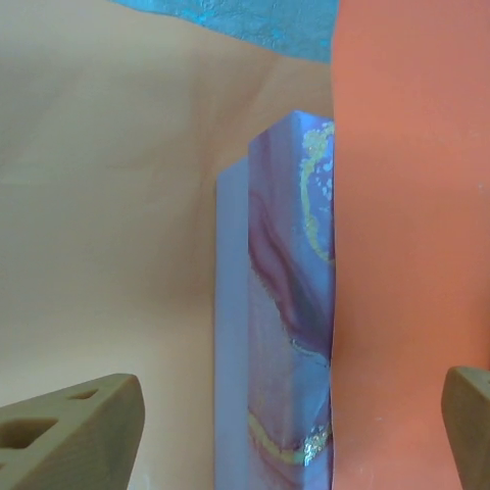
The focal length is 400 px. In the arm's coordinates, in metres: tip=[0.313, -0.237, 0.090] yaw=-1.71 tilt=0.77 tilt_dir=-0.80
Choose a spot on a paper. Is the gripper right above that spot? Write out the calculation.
Paper: at (107, 111)
Going straight down, the gripper lands at: (261, 376)
Error right in the image ≈ -0.037 m
Error up in the image ≈ 0.089 m
Image right, in the arm's axes = (cos(yaw), sin(yaw)) = (cos(-1.71), sin(-1.71)) = (-0.139, -0.990)
Image up, in the arm's axes = (-sin(yaw), cos(yaw)) = (0.990, -0.139)
Move = error right × image right + error up × image up = -0.037 × (-0.139, -0.990) + 0.089 × (0.990, -0.139) = (0.093, 0.024) m
Target = tip + move = (0.313, -0.237) + (0.093, 0.024) = (0.406, -0.213) m
Distance to move = √(0.093² + 0.024²) = 0.096 m
Lined up (within 0.02 m)? 0.096 ≥ 0.02, so no
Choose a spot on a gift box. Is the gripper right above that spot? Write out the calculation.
Gift box: at (275, 283)
Going straight down, the gripper lands at: (261, 376)
Error right in the image ≈ 0.004 m
Error up in the image ≈ 0.025 m
Image right, in the arm's axes = (cos(yaw), sin(yaw)) = (cos(-1.71), sin(-1.71)) = (-0.139, -0.990)
Image up, in the arm's axes = (-sin(yaw), cos(yaw)) = (0.990, -0.139)
Move = error right × image right + error up × image up = 0.004 × (-0.139, -0.990) + 0.025 × (0.990, -0.139) = (0.024, -0.007) m
Target = tip + move = (0.313, -0.237) + (0.024, -0.007) = (0.337, -0.244) m
Distance to move = √(0.024² + (-0.007)²) = 0.025 m
Lined up (within 0.02 m)? 0.025 ≥ 0.02, so no
